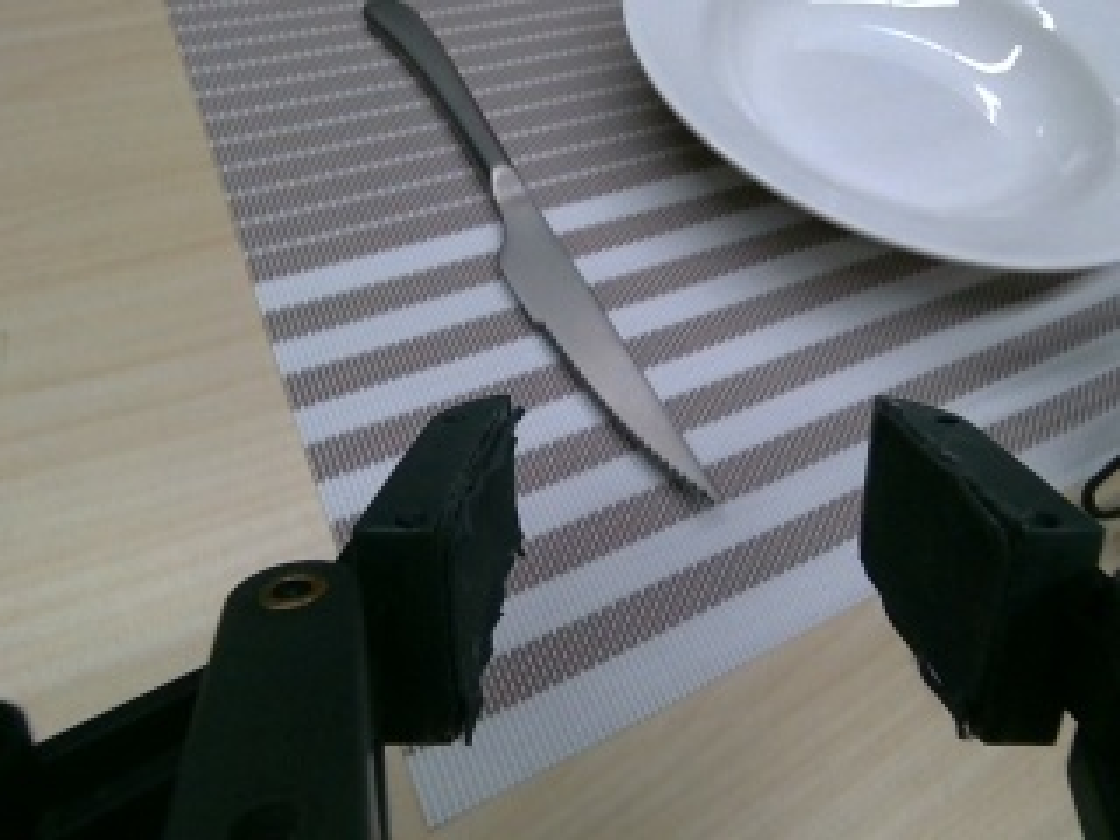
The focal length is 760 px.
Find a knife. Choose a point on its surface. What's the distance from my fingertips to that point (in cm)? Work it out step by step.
Where the fingertips would meet: at (694, 470), depth ≈ 11.4 cm
Knife: at (565, 288), depth ≈ 22.5 cm
Ahead = object depth − fingertip depth = 22.5 − 11.4 = 11.1 cm
Right of the fingertips ≈ -2.9 cm
Down from the fingertips ≈ -4.6 cm
Distance = √(ahead² + right² + down²) = √(11.1² + (-2.9)² + (-4.6)²) = 12.4 cm
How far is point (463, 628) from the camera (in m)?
0.079
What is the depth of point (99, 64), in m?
0.253
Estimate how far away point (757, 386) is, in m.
0.220
